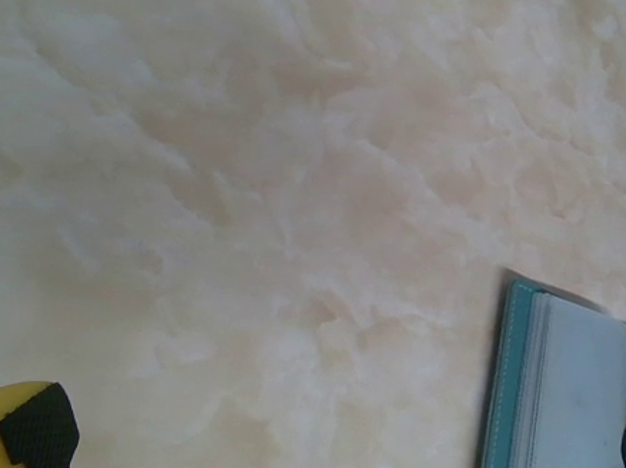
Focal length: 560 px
> What is the direct line distance between the card holder located at column 566, row 425 and the surface at column 200, row 433? (in cm) Reply in plain English.
Just about 15.8cm.
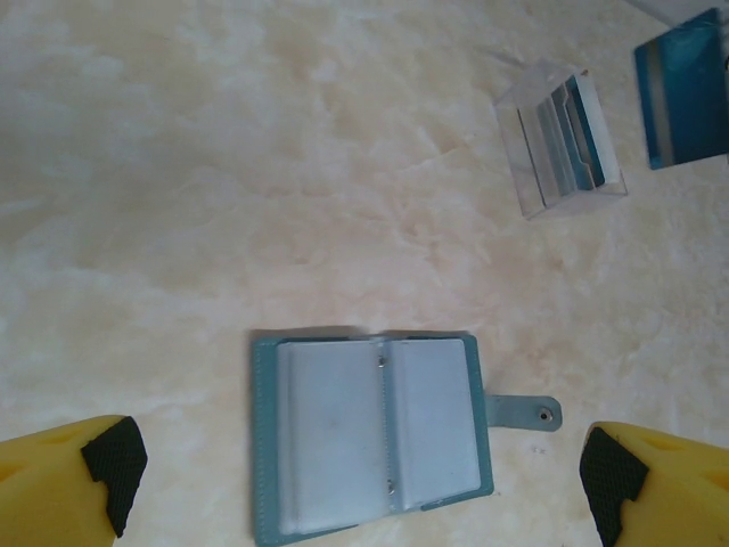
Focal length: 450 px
> What is the direct line distance between the card holder located at column 376, row 438 and the surface at column 195, row 438? (in cm) Reply in plain English.
Just about 9.6cm.
